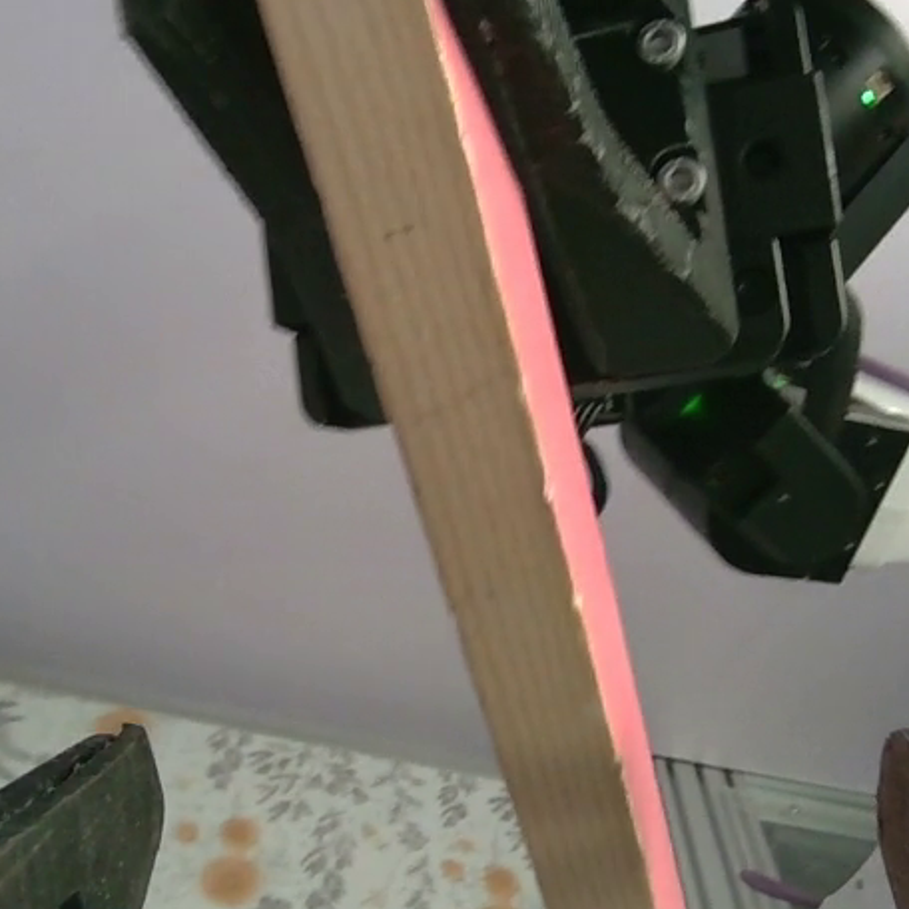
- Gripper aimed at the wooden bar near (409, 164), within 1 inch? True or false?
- False
